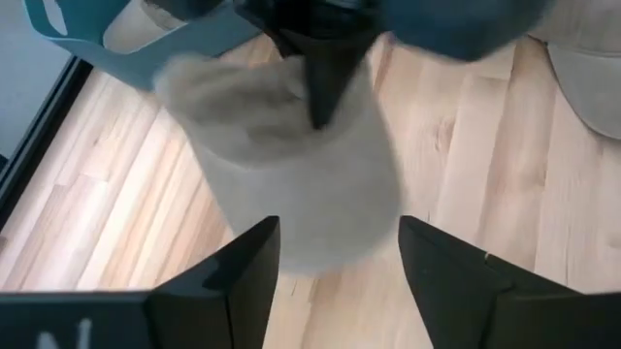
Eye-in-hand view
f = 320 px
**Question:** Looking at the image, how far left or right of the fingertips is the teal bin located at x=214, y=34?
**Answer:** left: 12.7 cm

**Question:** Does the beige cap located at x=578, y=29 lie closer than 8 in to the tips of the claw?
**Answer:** no

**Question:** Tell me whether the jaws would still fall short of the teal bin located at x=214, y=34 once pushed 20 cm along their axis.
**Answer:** yes

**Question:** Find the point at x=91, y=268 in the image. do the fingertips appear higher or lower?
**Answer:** higher

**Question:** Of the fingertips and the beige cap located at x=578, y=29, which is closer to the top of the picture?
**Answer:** the beige cap located at x=578, y=29

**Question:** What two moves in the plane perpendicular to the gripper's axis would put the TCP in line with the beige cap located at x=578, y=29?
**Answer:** right: 25.2 cm, up: 8.9 cm

